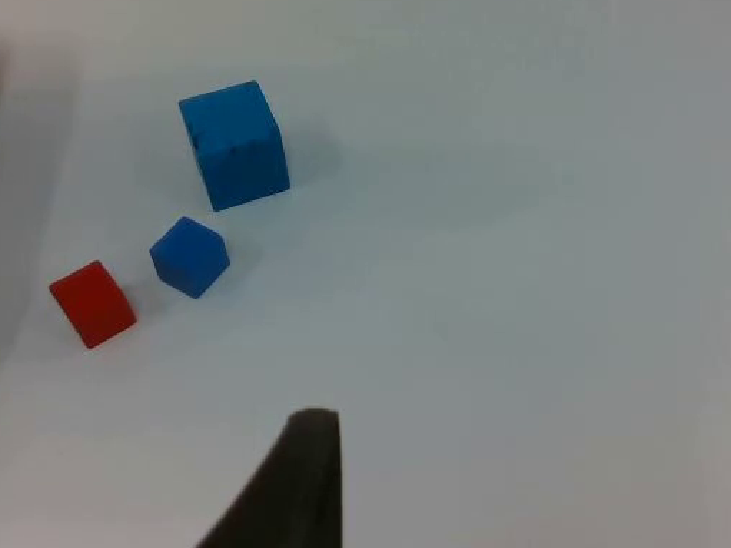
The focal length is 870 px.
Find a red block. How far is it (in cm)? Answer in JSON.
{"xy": [87, 294], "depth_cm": 45.4}
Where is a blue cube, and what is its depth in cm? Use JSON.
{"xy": [233, 135], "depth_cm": 49.4}
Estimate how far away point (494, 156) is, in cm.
54.4
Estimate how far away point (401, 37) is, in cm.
62.5
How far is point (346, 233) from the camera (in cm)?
50.8
